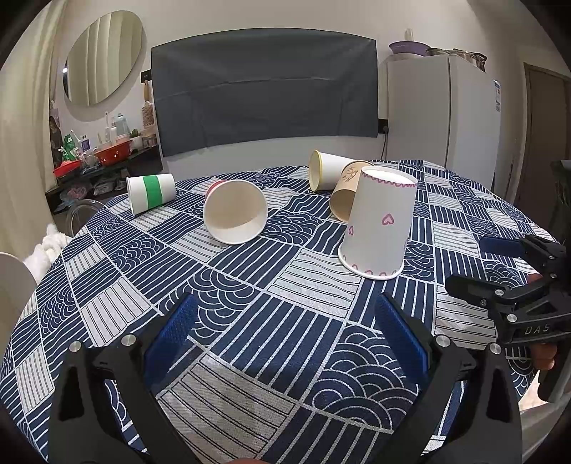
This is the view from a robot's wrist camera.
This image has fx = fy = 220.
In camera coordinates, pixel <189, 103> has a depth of 84 centimetres.
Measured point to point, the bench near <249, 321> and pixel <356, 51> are 129 centimetres apart.
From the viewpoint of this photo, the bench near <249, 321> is 16 centimetres away.
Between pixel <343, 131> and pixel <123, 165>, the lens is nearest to pixel <123, 165>.
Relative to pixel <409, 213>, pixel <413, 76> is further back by 57 centimetres.
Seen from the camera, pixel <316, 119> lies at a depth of 100 centimetres.
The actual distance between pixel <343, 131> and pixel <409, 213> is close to 104 centimetres.
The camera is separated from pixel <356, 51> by 83 centimetres.
